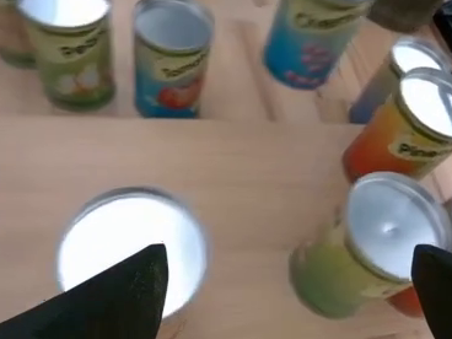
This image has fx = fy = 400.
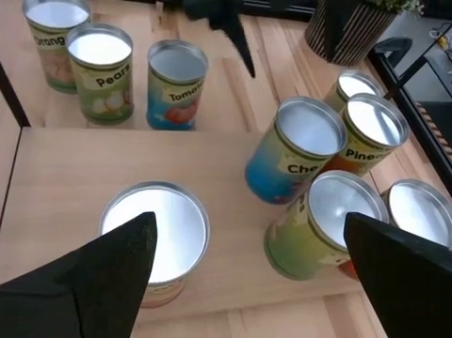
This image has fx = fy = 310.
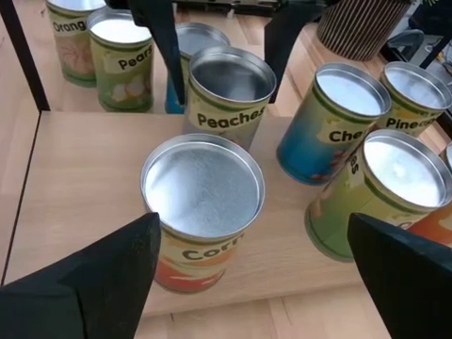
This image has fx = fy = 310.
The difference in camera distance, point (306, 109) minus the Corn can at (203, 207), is ten centimetres.
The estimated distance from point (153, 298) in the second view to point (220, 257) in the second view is nine centimetres.
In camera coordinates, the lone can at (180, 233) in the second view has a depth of twenty centimetres.
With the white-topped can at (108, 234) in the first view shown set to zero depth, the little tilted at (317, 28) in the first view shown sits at eleven centimetres.
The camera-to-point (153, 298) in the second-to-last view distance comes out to twenty-two centimetres.
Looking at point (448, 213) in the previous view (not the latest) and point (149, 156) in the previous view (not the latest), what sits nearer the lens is point (448, 213) in the previous view (not the latest).
